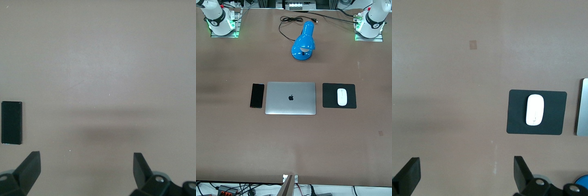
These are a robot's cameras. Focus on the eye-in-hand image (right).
1. Could you estimate how far the white mouse located at x=535, y=109 is from the camera? A rough figure will do.
Approximately 22 in
2. State whether the white mouse located at x=535, y=109 appears left or right of the gripper.
Right
